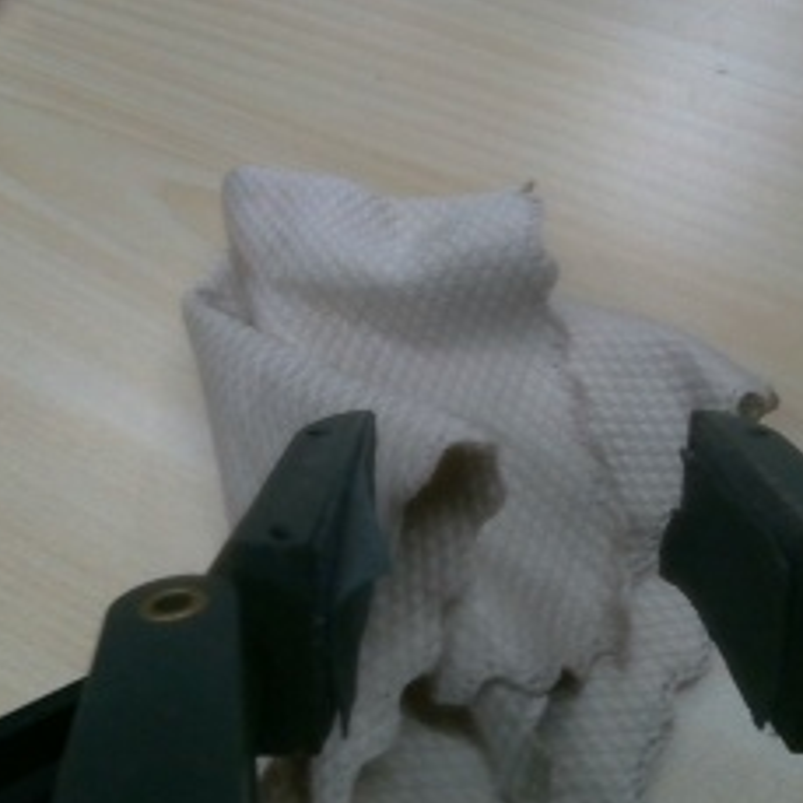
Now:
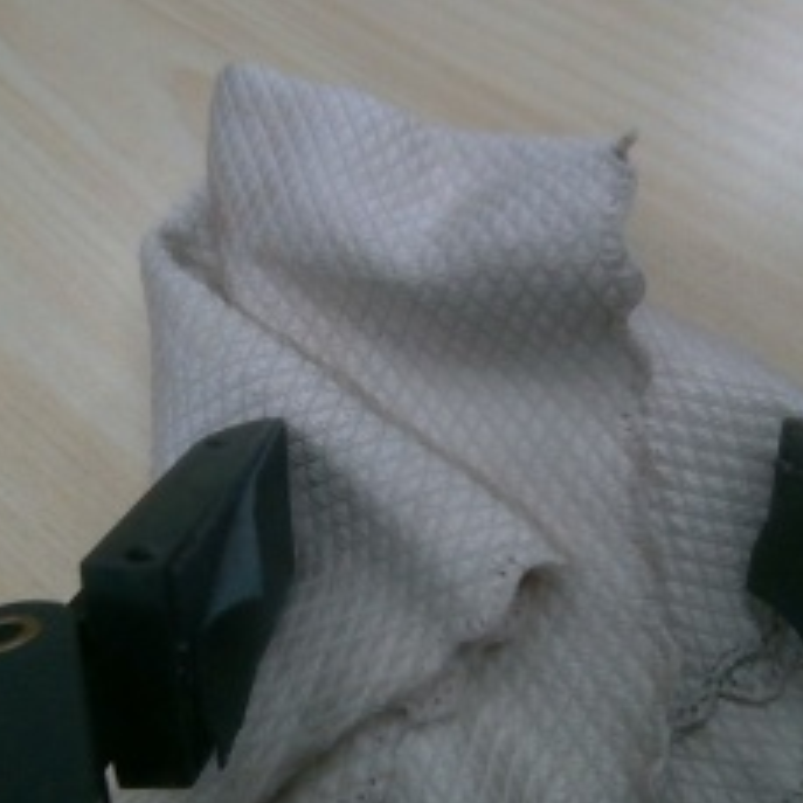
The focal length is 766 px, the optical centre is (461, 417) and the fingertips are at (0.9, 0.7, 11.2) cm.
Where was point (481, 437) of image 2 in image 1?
[455, 393]
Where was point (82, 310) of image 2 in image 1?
[131, 370]
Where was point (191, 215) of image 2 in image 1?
[216, 277]
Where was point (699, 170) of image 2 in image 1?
[578, 200]
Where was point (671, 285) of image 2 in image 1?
[573, 284]
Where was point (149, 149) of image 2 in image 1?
[155, 244]
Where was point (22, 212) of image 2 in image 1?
[63, 306]
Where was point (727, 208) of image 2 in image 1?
[603, 225]
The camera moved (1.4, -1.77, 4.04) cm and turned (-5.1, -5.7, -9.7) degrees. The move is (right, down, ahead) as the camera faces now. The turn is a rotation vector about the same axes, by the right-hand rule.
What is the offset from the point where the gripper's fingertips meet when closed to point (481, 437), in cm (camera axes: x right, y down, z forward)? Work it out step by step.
Match in image 1: (455, 393)
Lens distortion: small
Corrected for the turn = (455, 393) rotated by (5.1, 5.7, 9.7) degrees = (541, 330)
Disparity in y = 330 - 437 = -107 px
Pixels from centre = 330 - 417 = -87 px
Depth = (focal length * move down - pixels from centre * move ahead) / disparity = (766 * (-1.77) - (-87) * 4.04) / (-107) = (-1355.82 - (-351.48)) / (-107) = -1004.34 / (-107) = 9.4 cm
Right of the camera = (x - centre x) * depth / focal length = (481 - 461) * 9.4 / 766 = 0.2 cm
Down from the camera = (y - centre y) * depth / focal length = (437 - 417) * 9.4 / 766 = 0.2 cm
Offset = (right, down, depth) - fingertips = (0.2, 0.2, 9.4) - (0.9, 0.7, 11.2) = (-0.7, -0.5, -1.8) cm
Between the fingers? yes
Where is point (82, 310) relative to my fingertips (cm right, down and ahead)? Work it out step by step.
Match in image 1: (131, 370)
Lens distortion: small
Corrected for the turn = (131, 370) rotated by (5.1, 5.7, 9.7) degrees = (232, 257)
Disparity in x = 232 - 82 = 150 px
Pixels from centre = 232 - 461 = -229 px
Depth = (focal length * move right - pixels from centre * move ahead) / disparity = (766 * 1.4 - (-229) * 4.04) / 150 = (1072.4 - (-925.16)) / 150 = 1997.56 / 150 = 13.3 cm
Right of the camera = (x - centre x) * depth / focal length = (82 - 461) * 13.3 / 766 = -6.6 cm
Down from the camera = (y - centre y) * depth / focal length = (310 - 417) * 13.3 / 766 = -1.9 cm
Offset = (right, down, depth) - fingertips = (-6.6, -1.9, 13.3) - (0.9, 0.7, 11.2) = (-7.5, -2.6, 2.1) cm
Between the fingers? no
